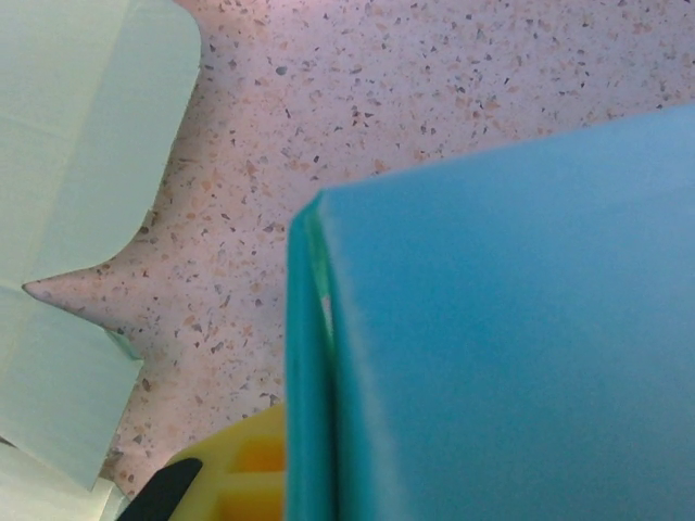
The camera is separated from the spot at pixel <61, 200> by 0.124 meters.
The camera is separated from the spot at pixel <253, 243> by 0.128 meters.
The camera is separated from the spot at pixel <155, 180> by 0.128 meters.
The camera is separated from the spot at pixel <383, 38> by 0.140 meters.
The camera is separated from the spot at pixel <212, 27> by 0.135 meters.
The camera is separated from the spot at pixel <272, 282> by 0.127 meters.
